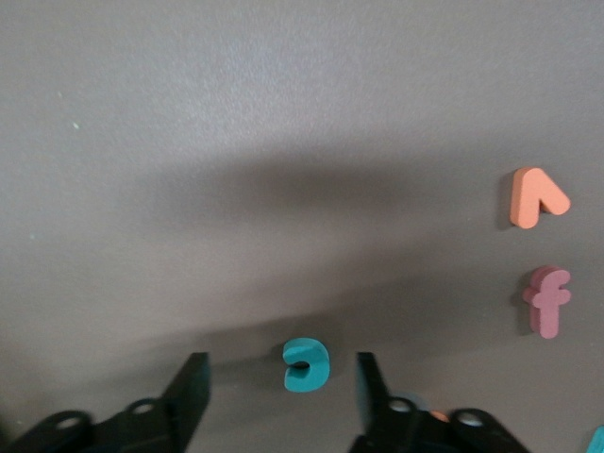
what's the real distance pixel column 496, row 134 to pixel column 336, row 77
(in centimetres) ~7 centimetres
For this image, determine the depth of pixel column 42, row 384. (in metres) ~0.17 metres
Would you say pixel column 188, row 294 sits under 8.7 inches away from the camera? yes
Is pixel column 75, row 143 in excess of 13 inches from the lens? no
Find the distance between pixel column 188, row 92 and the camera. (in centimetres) ~15 centimetres
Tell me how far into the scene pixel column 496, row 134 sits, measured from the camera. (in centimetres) ~15 centimetres
